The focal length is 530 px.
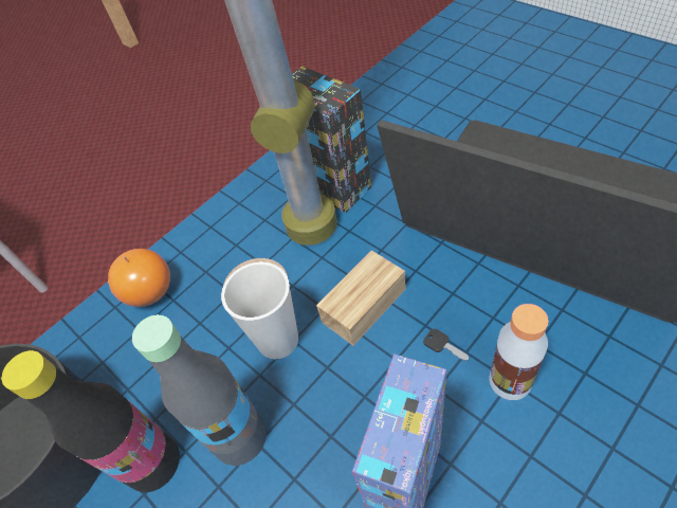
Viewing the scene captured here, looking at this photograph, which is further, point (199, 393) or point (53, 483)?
point (53, 483)

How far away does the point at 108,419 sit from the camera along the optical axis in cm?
44.2

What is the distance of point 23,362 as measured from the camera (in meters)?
0.386

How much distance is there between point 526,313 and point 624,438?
0.179 metres

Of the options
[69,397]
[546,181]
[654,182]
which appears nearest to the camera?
[69,397]

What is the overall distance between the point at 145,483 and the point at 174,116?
1909 mm

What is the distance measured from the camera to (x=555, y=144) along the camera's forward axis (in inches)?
29.68

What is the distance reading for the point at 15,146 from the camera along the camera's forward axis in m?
2.210

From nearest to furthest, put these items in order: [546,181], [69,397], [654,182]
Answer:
[69,397] < [546,181] < [654,182]

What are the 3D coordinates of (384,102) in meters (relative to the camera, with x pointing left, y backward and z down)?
(-0.076, -0.877, -0.250)

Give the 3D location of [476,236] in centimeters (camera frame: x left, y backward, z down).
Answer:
(-16.4, -63.5, -2.1)

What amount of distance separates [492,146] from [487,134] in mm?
26

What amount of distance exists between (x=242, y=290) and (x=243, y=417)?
0.468ft

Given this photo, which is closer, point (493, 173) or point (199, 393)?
point (199, 393)

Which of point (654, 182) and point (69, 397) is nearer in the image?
point (69, 397)

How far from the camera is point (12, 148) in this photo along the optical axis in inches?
86.75

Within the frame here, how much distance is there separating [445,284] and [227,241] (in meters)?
0.302

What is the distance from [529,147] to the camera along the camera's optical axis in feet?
2.482

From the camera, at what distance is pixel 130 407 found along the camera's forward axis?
47.7cm

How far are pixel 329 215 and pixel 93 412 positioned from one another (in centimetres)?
37.1

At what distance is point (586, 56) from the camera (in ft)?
2.893

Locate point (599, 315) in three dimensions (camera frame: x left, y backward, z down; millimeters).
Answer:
(-294, -602, 70)

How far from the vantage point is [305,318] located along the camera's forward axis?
64.9cm
